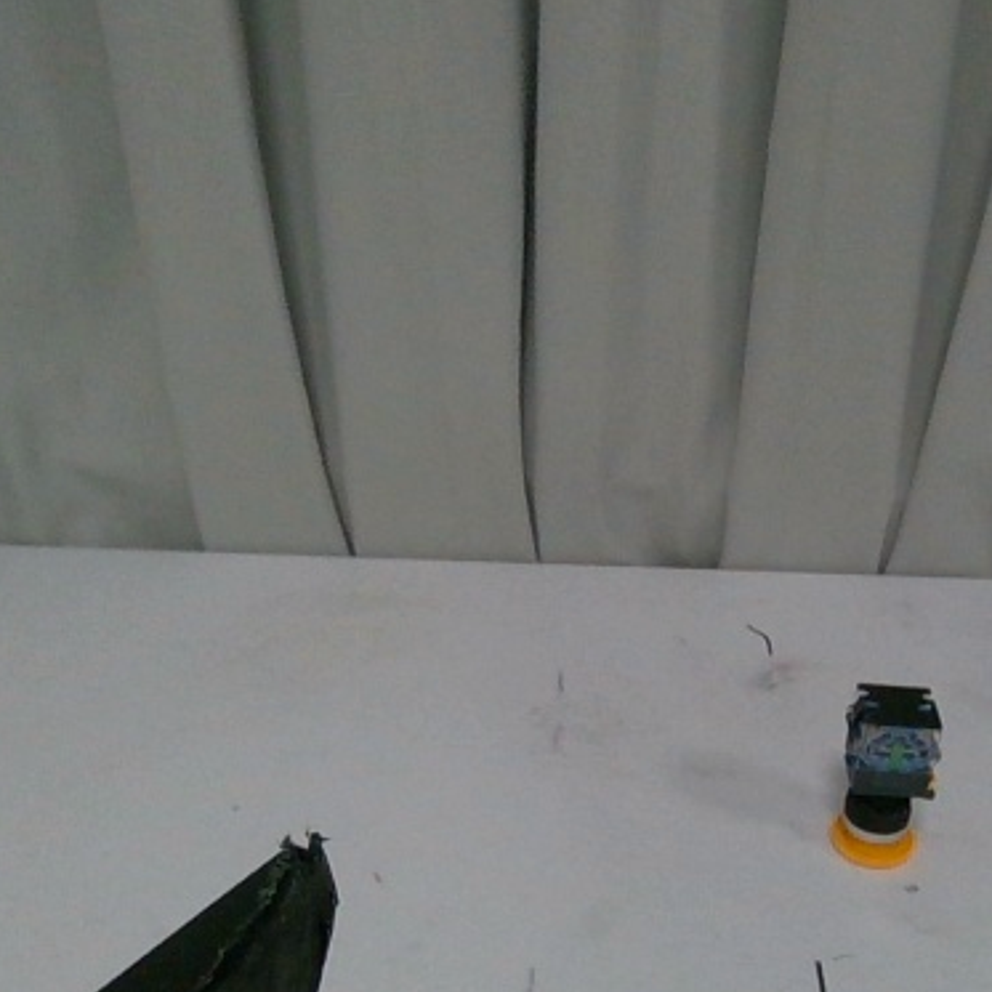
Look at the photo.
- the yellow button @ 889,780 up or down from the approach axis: down
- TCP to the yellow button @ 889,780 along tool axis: 28.1 cm
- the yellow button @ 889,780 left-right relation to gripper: right
